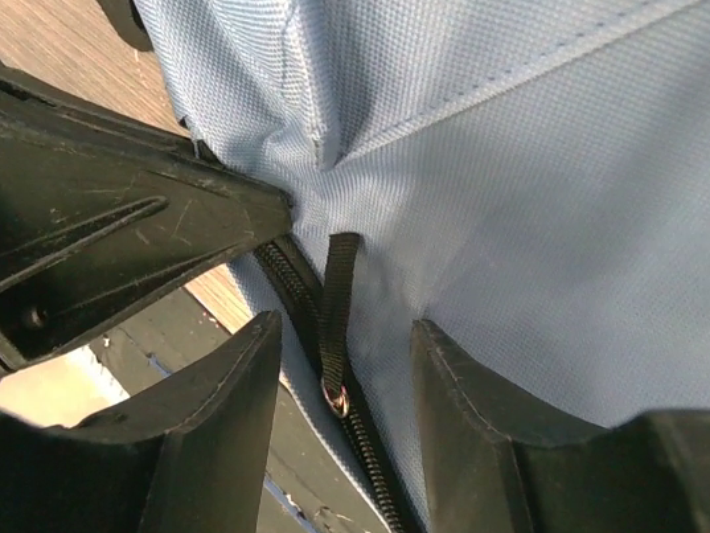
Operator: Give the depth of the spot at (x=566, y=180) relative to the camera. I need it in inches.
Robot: about 4.5 inches
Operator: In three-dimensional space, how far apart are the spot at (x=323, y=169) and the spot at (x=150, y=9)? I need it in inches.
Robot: about 2.3 inches
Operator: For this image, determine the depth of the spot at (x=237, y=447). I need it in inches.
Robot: about 3.7 inches
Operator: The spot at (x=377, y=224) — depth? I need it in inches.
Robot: about 5.5 inches
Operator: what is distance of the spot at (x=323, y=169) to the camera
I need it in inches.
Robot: about 5.1 inches
